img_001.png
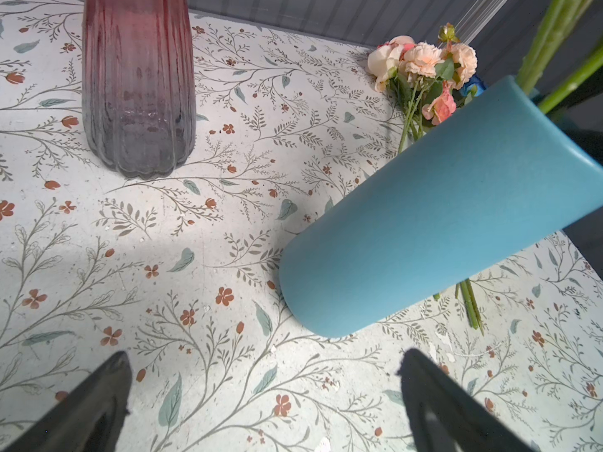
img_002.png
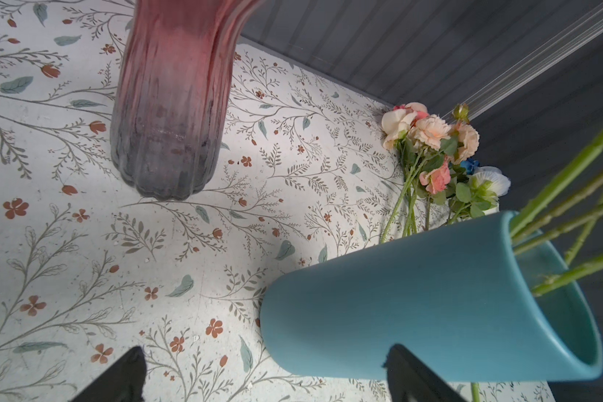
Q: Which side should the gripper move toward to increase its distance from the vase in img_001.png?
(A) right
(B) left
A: A
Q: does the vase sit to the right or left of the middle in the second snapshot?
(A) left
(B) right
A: A
